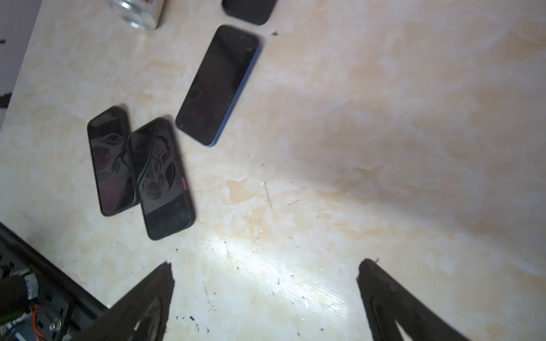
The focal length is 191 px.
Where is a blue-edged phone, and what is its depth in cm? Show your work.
Location: (218, 85)
Endpoints: (192, 137), (244, 30)
Span in the image = sqrt((244 - 192)**2 + (137 - 30)**2) = 119 px
Actual span ~ 14.8 cm
Depth = focal length * actual span / span in the image = 191 * 14.8 / 119 = 23.8 cm
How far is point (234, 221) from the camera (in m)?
0.24
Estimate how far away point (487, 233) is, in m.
0.17
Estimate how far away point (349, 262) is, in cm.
19.7
